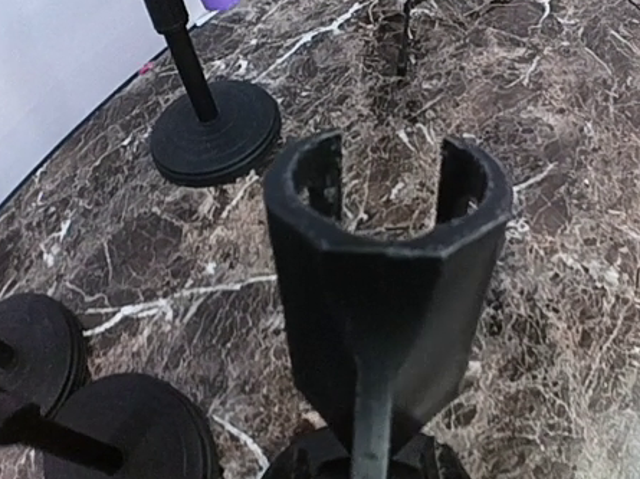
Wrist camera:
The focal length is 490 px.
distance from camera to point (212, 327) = 30cm
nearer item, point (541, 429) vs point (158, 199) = point (541, 429)
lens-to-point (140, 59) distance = 48cm
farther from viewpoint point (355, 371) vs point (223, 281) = point (223, 281)
